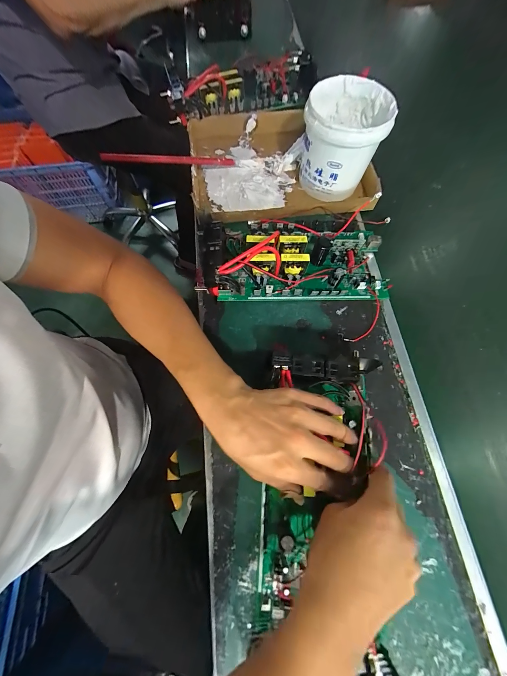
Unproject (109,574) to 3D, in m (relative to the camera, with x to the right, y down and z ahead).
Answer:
(-0.233, 0.381, 0.405)

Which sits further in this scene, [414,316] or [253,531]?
[414,316]

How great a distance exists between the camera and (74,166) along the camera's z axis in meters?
1.07

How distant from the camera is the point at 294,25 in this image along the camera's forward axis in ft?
2.22

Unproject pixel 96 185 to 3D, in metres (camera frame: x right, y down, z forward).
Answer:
(-0.707, -0.687, 1.127)

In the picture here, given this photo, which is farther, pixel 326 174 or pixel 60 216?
pixel 326 174

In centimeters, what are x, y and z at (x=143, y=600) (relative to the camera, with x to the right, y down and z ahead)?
(-17.2, 41.3, 39.5)

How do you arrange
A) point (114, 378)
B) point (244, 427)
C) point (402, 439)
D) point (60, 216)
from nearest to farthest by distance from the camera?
1. point (244, 427)
2. point (60, 216)
3. point (402, 439)
4. point (114, 378)

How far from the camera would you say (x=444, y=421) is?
71.1 centimetres

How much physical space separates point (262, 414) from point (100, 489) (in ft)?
0.83

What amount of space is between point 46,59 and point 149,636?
3.912 feet

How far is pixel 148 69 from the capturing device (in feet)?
2.73

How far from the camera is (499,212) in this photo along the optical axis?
78.8 cm

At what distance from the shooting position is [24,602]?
0.61 metres

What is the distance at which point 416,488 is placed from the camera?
296 mm

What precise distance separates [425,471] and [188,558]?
1.404 ft

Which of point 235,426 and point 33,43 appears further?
point 33,43

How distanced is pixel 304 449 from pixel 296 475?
0.02 meters

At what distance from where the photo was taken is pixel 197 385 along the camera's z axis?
0.832 feet

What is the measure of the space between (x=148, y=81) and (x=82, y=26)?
38.9cm

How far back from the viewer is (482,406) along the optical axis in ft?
2.14

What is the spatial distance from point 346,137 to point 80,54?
2.509ft

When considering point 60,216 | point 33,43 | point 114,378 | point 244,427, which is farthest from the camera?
point 33,43
